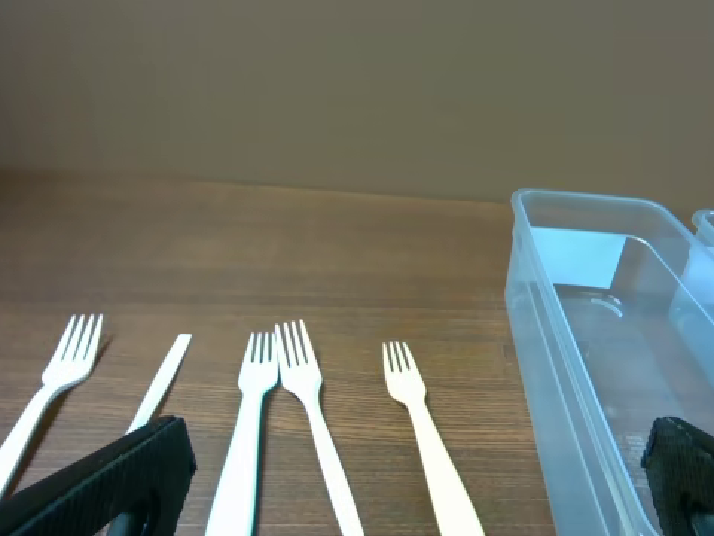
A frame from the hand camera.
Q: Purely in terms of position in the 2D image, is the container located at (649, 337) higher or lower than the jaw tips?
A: The container located at (649, 337) is higher in the 2D image.
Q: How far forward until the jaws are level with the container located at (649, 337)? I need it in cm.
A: Estimated 27.4 centimetres.
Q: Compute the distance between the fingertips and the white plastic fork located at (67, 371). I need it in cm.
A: Approximately 33.3 centimetres.
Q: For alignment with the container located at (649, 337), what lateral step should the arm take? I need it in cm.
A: My estimate is 19.4 centimetres right.
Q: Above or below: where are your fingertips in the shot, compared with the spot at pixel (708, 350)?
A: The fingertips appear below the spot at pixel (708, 350) in the shot.
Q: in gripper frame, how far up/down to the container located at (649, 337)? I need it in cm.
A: The gripper should go 16.1 centimetres down.
